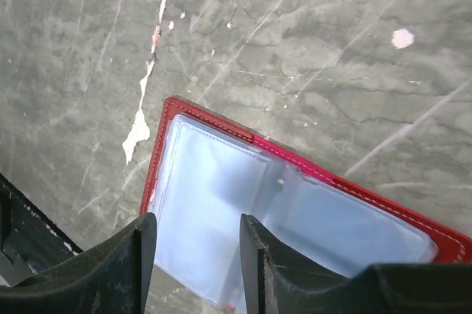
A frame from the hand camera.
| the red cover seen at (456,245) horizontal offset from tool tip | Right 10cm. |
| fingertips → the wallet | 4cm. |
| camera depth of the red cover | 13cm. |
